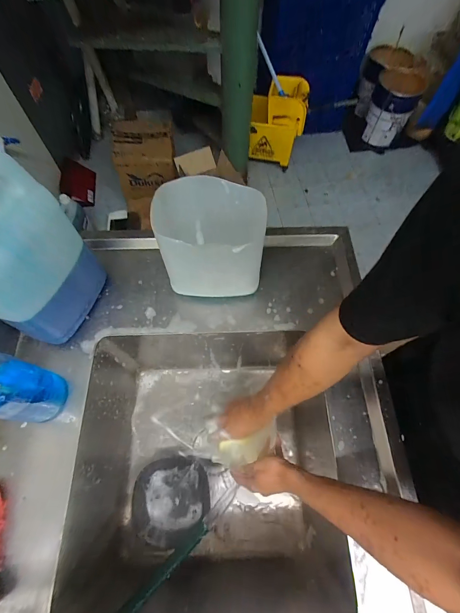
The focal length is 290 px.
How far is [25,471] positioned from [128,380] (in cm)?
36.8

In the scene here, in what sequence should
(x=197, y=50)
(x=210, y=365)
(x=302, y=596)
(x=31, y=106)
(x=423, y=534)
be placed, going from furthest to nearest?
(x=31, y=106), (x=197, y=50), (x=210, y=365), (x=302, y=596), (x=423, y=534)

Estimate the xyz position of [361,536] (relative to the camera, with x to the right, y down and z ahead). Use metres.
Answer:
(0.166, 0.289, 0.367)

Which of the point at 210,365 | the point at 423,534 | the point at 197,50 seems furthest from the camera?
the point at 197,50

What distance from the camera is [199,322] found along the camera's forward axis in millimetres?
630

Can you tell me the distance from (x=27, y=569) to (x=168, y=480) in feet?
1.101

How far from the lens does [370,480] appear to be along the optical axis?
50.3cm

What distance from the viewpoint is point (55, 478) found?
516 mm

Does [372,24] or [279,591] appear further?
[372,24]

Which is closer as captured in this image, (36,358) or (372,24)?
(36,358)

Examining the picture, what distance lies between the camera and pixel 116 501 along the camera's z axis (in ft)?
2.346

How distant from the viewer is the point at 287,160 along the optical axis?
6.714 feet

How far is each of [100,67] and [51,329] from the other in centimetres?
235.9

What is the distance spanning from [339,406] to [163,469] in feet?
1.601

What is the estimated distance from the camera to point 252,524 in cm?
73.1

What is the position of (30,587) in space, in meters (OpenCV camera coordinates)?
(-0.304, 0.429, 0.445)

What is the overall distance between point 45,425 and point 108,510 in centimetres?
31.0

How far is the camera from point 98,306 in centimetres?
63.8

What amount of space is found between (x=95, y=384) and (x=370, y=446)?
55.1 centimetres

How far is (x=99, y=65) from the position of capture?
2.028 m

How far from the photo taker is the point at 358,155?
216.7 centimetres

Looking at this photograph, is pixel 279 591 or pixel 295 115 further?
pixel 295 115

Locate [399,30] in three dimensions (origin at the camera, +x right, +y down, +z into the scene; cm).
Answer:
(115.4, -188.7, 199.3)
